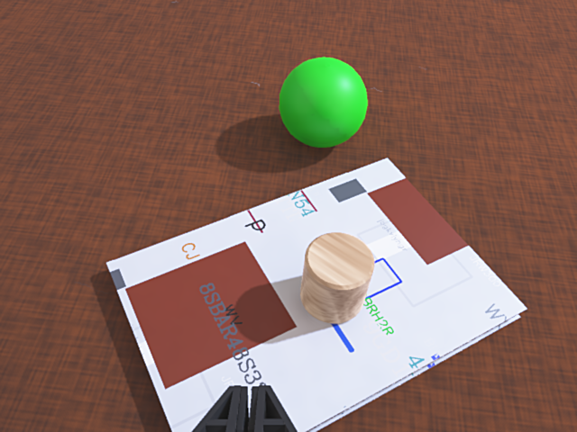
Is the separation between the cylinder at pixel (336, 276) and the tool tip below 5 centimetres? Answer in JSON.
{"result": false}

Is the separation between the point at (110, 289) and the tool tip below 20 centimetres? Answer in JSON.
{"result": true}

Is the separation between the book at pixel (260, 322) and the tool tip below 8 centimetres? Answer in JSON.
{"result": false}

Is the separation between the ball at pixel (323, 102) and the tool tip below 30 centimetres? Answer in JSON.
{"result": true}

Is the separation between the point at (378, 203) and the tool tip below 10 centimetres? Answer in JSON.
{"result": false}

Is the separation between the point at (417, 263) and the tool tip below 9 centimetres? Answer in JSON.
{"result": false}

